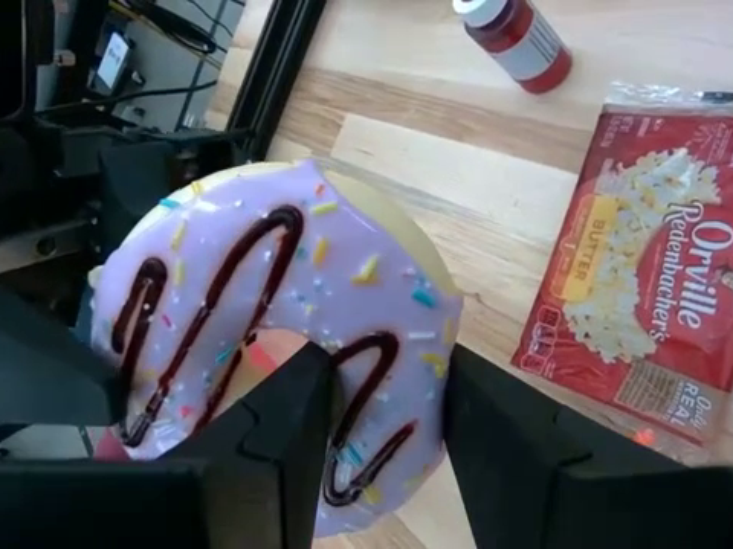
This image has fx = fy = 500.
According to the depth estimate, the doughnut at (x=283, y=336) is 3.9 in from the camera.
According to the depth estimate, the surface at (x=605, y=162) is 11.5 in from the camera.
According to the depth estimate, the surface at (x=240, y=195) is 3.7 in from the camera.
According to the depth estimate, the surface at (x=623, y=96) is 12.0 in from the camera.
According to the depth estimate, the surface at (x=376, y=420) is 3.8 in from the camera.
